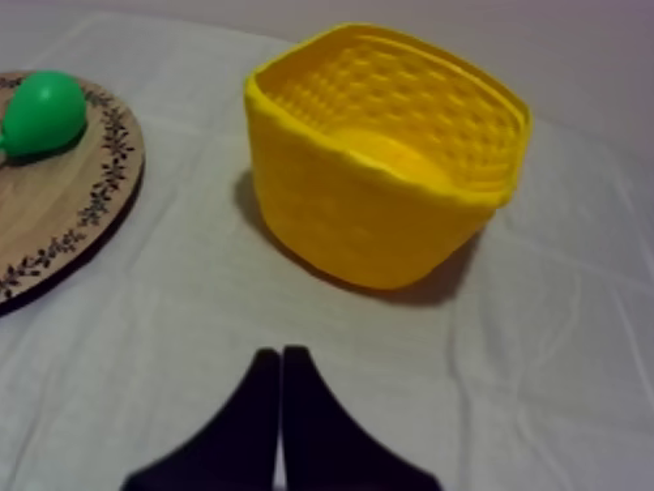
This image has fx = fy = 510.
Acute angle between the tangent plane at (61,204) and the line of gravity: 79°
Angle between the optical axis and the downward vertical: 45°
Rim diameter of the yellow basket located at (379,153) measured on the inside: 20.9 centimetres
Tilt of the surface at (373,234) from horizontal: 85°
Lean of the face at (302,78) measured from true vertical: 7°
